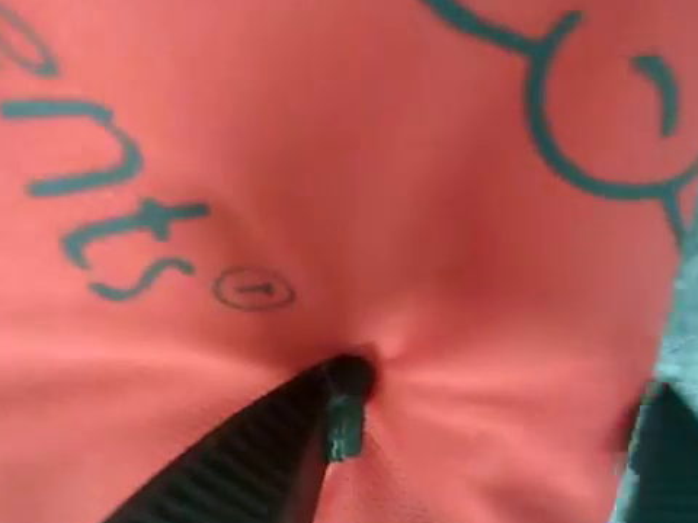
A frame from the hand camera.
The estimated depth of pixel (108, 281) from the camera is 11.3 cm.
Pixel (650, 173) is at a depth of 9.2 cm.
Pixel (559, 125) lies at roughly 8.8 cm from the camera.
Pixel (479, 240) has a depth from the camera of 10.2 cm.
